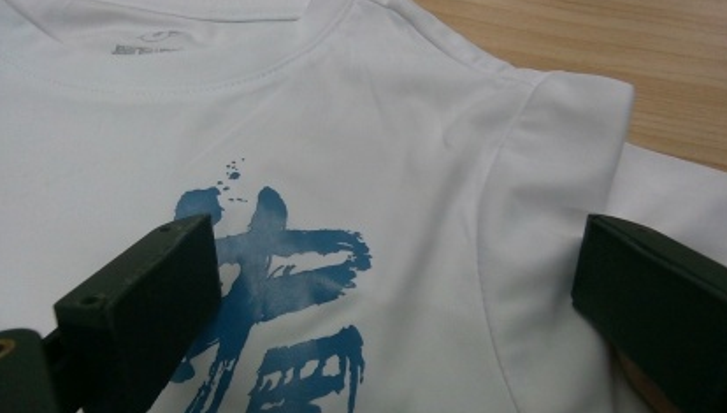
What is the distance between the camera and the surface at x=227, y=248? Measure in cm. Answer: It's about 9.2 cm away.
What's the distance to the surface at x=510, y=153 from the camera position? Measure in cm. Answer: Around 10.0 cm.
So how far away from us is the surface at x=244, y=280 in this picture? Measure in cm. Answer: Somewhere near 8.8 cm.
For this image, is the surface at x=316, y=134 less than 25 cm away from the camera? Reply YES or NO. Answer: YES.
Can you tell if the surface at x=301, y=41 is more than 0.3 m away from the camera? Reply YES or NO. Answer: NO.
